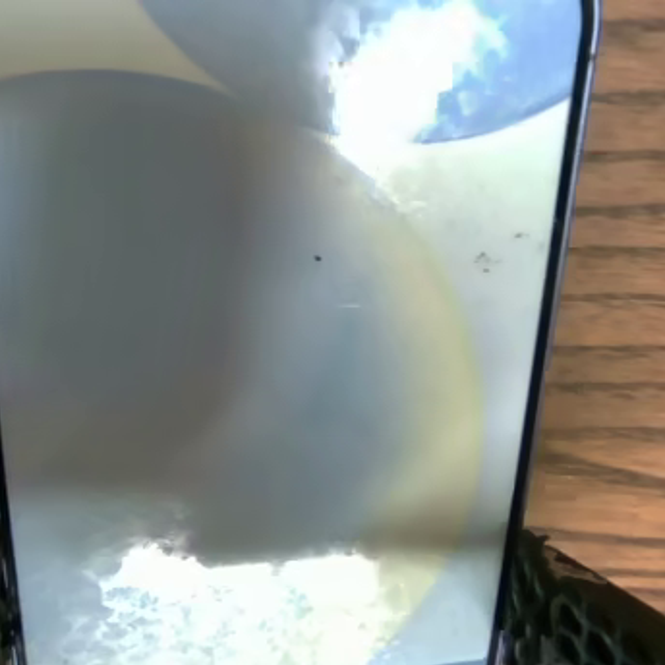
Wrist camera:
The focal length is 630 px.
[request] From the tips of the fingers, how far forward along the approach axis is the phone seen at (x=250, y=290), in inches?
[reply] 0.3 inches along the approach axis.
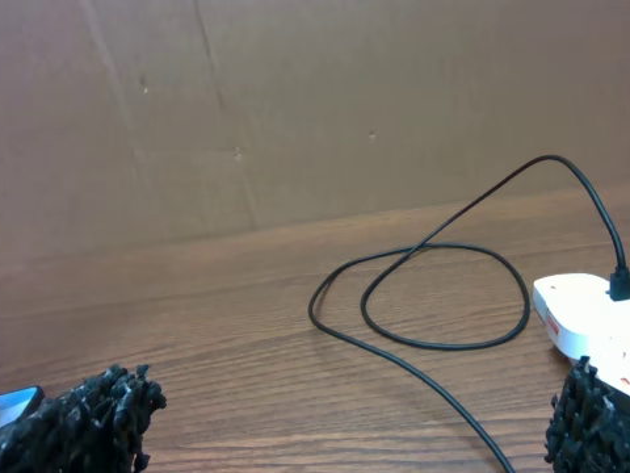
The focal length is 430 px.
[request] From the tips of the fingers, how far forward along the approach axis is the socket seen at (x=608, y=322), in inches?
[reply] 6.4 inches along the approach axis.
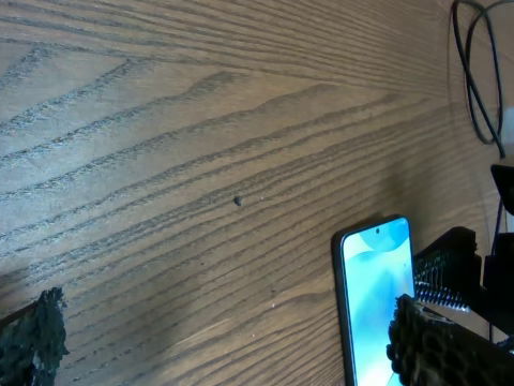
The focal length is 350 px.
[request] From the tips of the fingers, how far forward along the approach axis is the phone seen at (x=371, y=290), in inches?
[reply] 4.4 inches along the approach axis.
